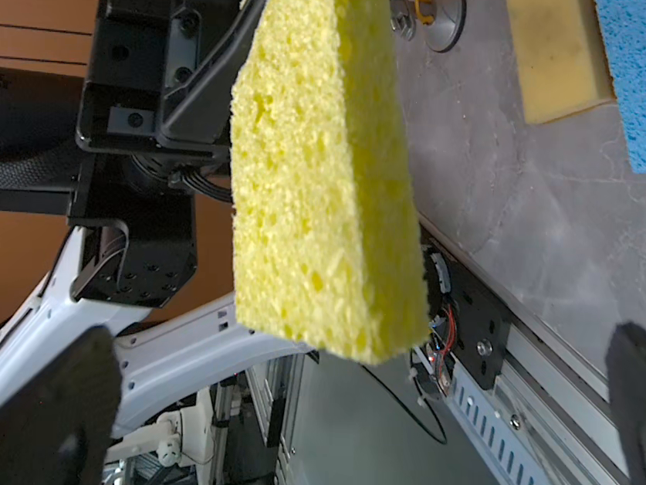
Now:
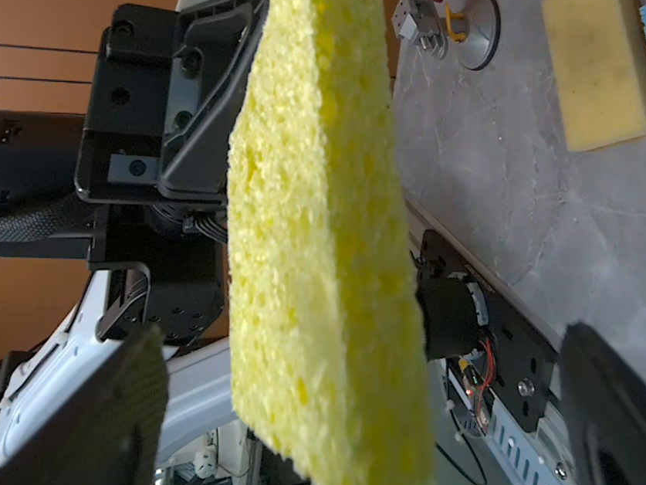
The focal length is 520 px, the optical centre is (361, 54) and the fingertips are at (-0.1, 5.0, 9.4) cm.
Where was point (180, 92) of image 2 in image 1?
[179, 50]
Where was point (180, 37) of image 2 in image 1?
[179, 0]
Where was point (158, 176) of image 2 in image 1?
[157, 127]
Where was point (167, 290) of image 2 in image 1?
[144, 247]
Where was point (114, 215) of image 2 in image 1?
[98, 171]
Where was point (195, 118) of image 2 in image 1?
[197, 73]
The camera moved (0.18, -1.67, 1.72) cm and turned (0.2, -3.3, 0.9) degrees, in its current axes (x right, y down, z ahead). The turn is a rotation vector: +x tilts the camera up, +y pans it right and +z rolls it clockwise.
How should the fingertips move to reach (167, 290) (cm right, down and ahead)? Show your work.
Match in image 1: (144, 247)
Lens distortion: small
Without the rotation = (144, 247) rotated by (-0.2, 3.3, -0.9) degrees = (181, 248)
Shift in y = 248 − 290 = -42 px
Pixels from centre = 248 − 54 = 194 px
Depth = (focal length × move down − pixels from centre × move ahead) / shift = (520 × (-1.67) − 194 × 1.72) / (-42) = (-868.4 − 333.68) / (-42) = -1202.08 / (-42) = 28.6 cm
Right of the camera ≈ -10.6 cm
Down from the camera ≈ 12.2 cm
From the fingertips = (right, down, depth) − fingertips = (-10.6, 12.2, 28.6) − (-0.1, 5.0, 9.4) = (-10.5, 7.2, 19.2) cm
Would the fingertips close on that exact spot? no
